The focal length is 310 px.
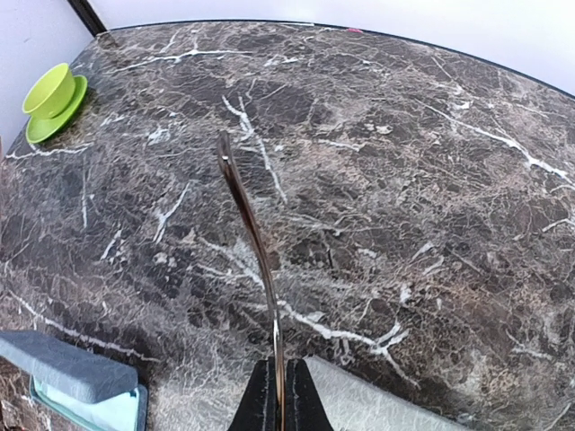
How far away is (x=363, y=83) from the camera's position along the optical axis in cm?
32.4

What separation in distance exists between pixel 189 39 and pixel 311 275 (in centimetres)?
42.1

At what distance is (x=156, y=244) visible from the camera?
0.290 meters

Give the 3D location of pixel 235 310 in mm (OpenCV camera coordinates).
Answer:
(-37, 79, 251)

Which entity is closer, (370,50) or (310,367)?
(310,367)

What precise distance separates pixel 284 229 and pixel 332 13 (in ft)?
1.126

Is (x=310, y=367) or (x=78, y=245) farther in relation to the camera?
(x=78, y=245)

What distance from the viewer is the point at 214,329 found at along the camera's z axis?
24.7 centimetres

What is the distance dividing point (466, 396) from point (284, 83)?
37.1 cm

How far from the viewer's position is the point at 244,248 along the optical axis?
0.272 meters

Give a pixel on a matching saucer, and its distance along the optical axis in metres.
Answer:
[56, 115], 0.416 metres

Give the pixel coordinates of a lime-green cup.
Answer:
[49,88]

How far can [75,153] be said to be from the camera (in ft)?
1.239

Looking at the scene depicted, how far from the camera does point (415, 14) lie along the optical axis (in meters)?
0.329

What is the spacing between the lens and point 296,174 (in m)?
0.292

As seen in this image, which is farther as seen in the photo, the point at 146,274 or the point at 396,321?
the point at 146,274

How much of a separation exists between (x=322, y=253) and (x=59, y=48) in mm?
732

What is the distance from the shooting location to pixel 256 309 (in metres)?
0.247

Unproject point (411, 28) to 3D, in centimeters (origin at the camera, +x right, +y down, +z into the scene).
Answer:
(18.7, -26.5, 35.2)
